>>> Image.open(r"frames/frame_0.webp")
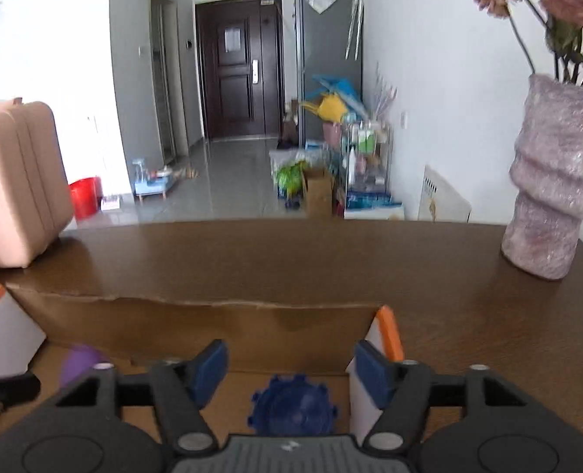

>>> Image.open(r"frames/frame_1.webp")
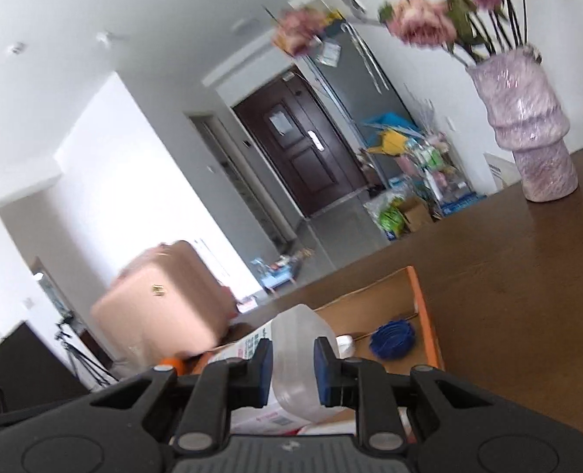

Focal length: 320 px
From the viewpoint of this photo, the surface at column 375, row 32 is 6 ft away.
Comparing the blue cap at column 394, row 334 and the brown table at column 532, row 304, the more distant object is the blue cap.
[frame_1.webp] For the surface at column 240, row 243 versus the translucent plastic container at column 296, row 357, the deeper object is the surface at column 240, row 243.
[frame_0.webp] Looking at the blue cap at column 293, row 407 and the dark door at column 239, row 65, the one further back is the dark door.
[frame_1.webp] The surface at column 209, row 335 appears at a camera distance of 2 ft.
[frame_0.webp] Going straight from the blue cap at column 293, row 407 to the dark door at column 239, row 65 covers 15 ft.
